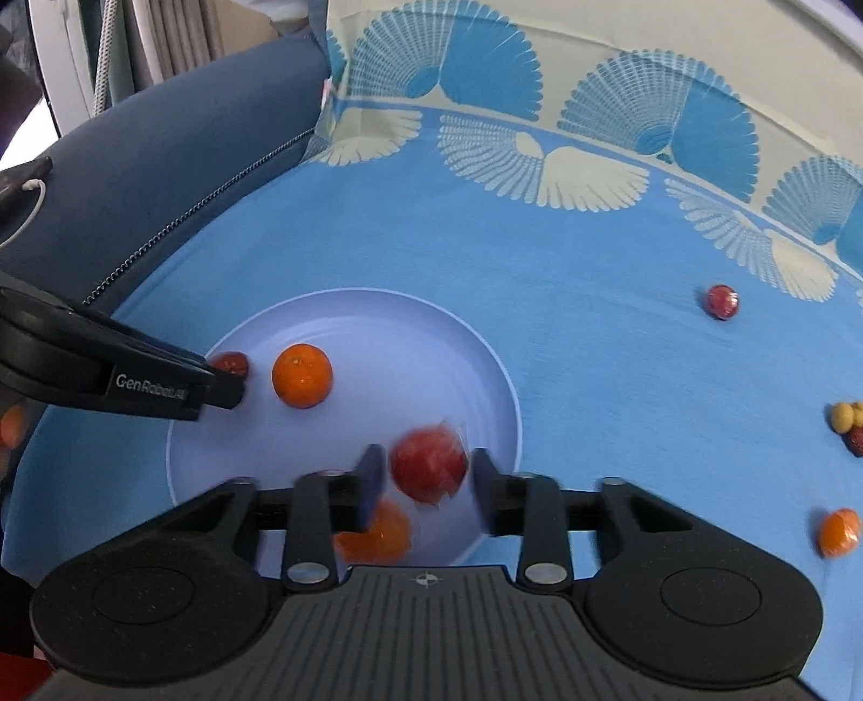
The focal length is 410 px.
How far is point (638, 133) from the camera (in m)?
0.397
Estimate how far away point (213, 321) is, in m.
0.285
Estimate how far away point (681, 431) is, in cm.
22.4
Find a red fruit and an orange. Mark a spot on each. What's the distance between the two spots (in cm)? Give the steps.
Red fruit: at (430, 458), depth ≈ 12.7 cm
Orange: at (301, 371), depth ≈ 22.5 cm
Difference across the image ≈ 7.8 cm
Depth difference = 22.5 − 12.7 = 9.8 cm
Total distance = √(difference across the image² + depth difference²) = √(7.8² + 9.8²) = 12.5 cm
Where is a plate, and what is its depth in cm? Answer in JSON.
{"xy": [409, 366], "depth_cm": 24.9}
